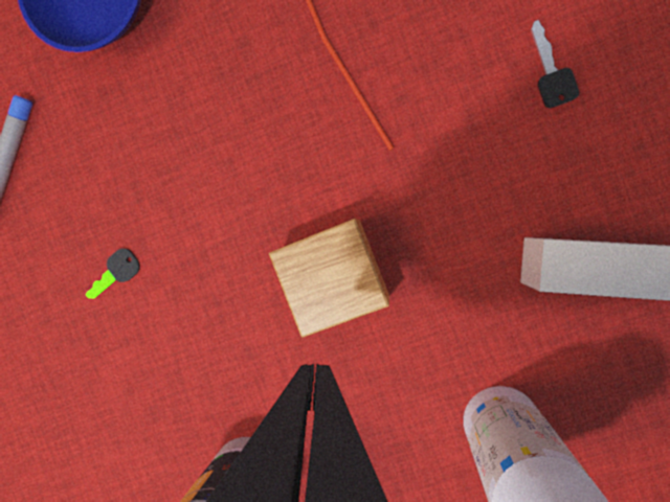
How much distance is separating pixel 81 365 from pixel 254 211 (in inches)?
6.45

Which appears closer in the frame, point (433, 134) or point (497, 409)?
point (497, 409)

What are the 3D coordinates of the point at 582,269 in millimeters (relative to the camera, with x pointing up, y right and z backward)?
(-9, 126, -224)

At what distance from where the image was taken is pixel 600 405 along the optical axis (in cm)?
26.0

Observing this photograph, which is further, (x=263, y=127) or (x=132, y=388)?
(x=132, y=388)

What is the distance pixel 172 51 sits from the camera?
11.13 inches

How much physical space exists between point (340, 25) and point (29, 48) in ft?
0.689

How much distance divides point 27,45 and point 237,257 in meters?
0.202

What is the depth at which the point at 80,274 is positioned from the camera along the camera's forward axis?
301mm

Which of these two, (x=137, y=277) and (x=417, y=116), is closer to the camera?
(x=417, y=116)

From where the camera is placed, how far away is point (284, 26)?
27.2 centimetres

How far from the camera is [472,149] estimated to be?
0.261 meters

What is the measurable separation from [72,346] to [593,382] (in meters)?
0.336

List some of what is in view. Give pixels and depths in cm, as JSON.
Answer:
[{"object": "key", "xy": [116, 271], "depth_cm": 29.4}, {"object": "bottle", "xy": [522, 452], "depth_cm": 19.3}, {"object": "block", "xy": [330, 277], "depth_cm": 24.4}]

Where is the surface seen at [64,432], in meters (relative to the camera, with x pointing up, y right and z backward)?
(-0.127, -0.190, -0.310)

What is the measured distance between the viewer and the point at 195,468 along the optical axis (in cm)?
29.8

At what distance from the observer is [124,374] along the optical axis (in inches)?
11.85

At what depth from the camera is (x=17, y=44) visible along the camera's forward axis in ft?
0.975
